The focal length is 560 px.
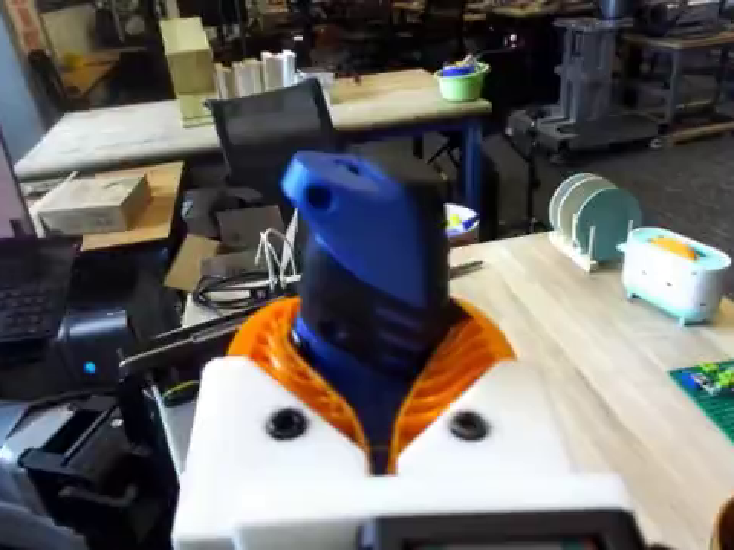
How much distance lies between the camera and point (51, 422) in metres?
0.387

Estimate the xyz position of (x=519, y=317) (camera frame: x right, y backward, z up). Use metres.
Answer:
(0.216, -0.796, -0.060)

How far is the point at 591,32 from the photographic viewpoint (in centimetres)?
352.4

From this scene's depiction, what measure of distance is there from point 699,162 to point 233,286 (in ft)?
11.651

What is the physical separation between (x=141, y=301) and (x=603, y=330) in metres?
1.286

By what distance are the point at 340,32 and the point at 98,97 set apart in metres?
1.871

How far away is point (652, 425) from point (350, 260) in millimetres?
588

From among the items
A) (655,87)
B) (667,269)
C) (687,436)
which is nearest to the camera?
(687,436)

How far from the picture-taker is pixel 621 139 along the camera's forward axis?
361.0 centimetres

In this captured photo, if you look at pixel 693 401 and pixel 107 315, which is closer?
pixel 693 401

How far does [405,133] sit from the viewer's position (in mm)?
2195

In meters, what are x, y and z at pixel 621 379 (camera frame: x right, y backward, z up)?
(0.308, -0.676, -0.127)

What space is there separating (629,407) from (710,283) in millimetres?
217

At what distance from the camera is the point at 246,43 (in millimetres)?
4183

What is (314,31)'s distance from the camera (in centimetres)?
437.1

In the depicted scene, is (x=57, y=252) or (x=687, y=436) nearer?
(x=687, y=436)

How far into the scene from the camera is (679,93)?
3.866 m

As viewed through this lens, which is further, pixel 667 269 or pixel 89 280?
pixel 89 280

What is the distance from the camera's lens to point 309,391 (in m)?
0.130

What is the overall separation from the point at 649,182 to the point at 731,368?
115.35 inches

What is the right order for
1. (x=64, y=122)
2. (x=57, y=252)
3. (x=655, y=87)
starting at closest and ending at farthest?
1. (x=57, y=252)
2. (x=64, y=122)
3. (x=655, y=87)

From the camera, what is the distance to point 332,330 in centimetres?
14.9

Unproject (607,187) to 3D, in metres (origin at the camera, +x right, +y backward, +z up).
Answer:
(0.383, -0.886, 0.140)
